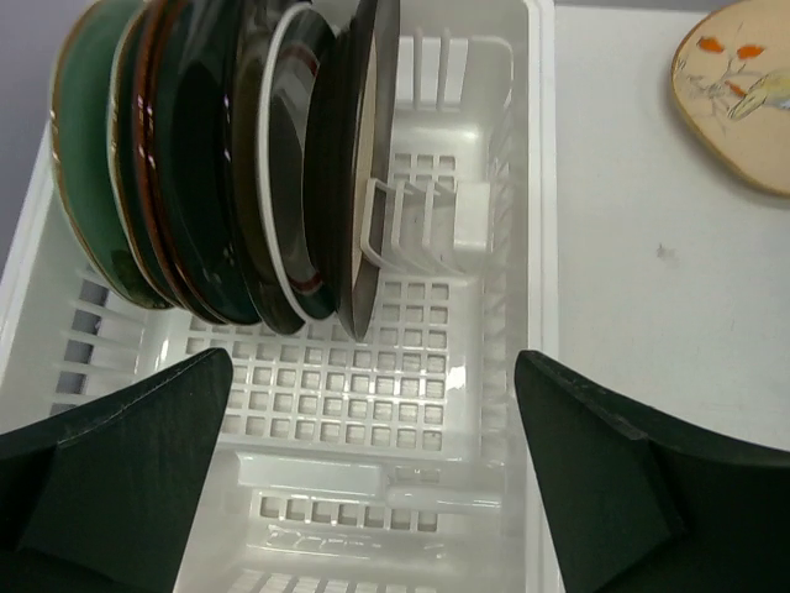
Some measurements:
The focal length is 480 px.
1. Quick one: fingertip distance to the white dish rack at (372,472)? (in m)
0.211 m
2. How far to go forward till I'm level with the teal plate at (80,79)? (in m)
0.155 m
3. so is the teal plate at (80,79) left of the tool tip or what
Yes
